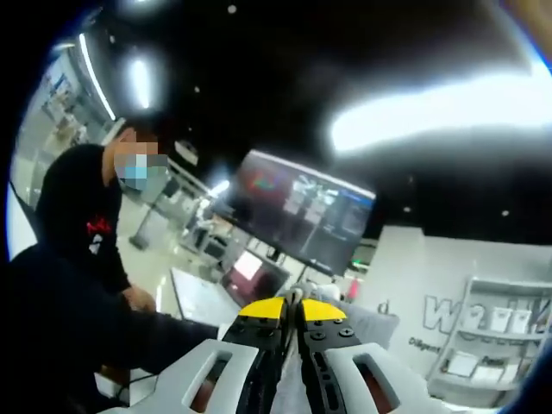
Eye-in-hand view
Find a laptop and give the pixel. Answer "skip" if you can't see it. (246, 272)
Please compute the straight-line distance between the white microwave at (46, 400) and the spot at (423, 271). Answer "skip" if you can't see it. skip
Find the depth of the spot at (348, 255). Approximately 0.591 meters
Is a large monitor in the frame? Yes
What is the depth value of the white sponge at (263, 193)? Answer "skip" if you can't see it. skip
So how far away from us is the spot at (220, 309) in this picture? Approximately 0.553 meters
